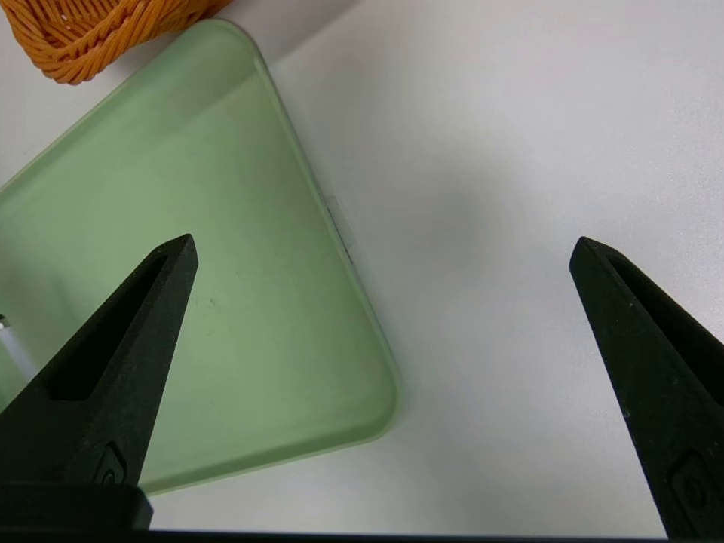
Input: does the white table at pixel (532, 113) sit closer to the lens than the surface at (225, 495) does
Output: yes
Input: does the surface at (403, 207) sit closer to the lens than the surface at (593, 106) does
Output: no
Input: does the surface at (291, 145) sit closer to the lens than the surface at (691, 243) does
Output: no
Input: Compute the depth of the surface at (575, 103) in camera coordinates. Answer in cm.
Output: approximately 23.4 centimeters
Input: Is it more than 9.3 centimeters from the camera to the surface at (655, 188)?
Output: yes
